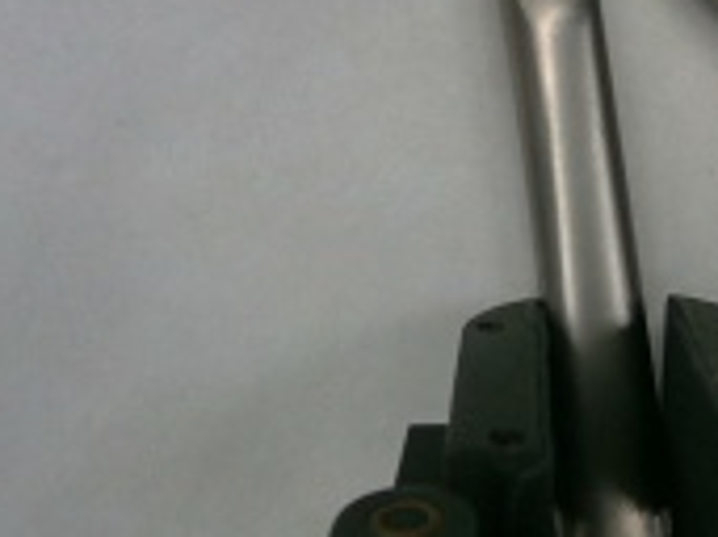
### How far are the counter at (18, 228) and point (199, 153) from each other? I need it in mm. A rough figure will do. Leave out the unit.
23

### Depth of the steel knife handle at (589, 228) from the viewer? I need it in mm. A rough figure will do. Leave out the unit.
89

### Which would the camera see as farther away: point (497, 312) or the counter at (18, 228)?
counter at (18, 228)

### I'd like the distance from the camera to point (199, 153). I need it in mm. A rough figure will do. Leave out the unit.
114

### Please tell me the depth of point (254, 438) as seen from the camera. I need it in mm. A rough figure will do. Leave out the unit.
112

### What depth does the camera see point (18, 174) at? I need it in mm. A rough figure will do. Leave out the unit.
117

